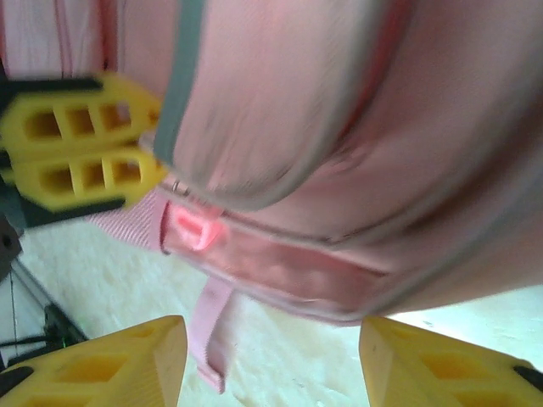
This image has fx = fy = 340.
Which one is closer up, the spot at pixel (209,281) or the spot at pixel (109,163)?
The spot at pixel (109,163)
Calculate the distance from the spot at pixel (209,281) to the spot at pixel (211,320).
2.9 cm
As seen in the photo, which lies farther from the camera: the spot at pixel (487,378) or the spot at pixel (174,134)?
The spot at pixel (174,134)
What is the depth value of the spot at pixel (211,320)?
23.1 cm
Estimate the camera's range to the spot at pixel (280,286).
14.0 cm
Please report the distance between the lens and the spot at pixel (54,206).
11.9 cm
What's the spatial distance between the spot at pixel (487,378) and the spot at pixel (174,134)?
9.9 cm
